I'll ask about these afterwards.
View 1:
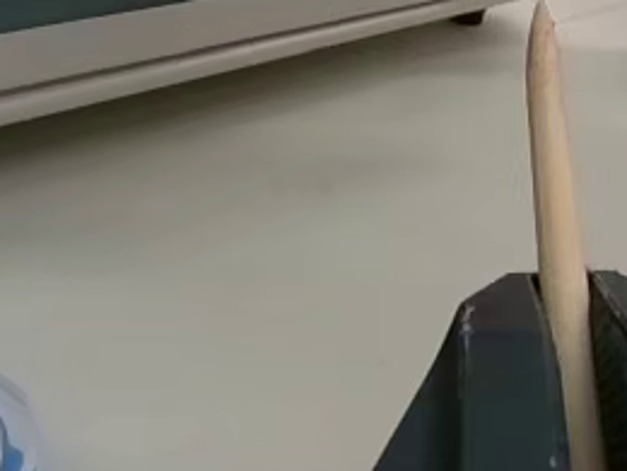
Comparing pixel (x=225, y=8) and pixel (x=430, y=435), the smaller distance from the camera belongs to pixel (x=430, y=435).
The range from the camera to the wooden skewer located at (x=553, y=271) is 3.8 inches.
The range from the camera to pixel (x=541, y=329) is 3.1 inches.
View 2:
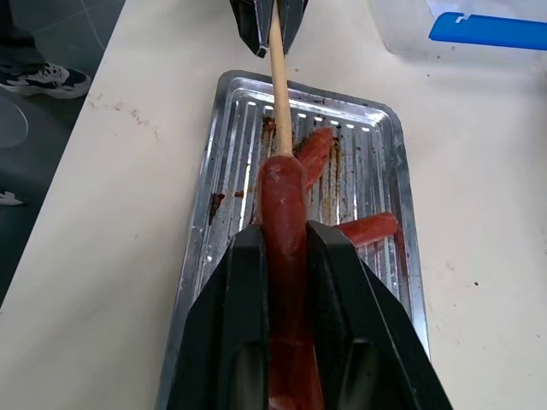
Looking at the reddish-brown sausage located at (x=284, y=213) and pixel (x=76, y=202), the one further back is pixel (x=76, y=202).
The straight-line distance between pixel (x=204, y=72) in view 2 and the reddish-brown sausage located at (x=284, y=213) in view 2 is 7.3 inches.
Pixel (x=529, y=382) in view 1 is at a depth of 2.8 inches.
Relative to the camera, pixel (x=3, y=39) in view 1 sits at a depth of 13.0 inches.
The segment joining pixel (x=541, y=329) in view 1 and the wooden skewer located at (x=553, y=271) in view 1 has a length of 0.7 inches.
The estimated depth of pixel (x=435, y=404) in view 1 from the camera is 3.0 inches.
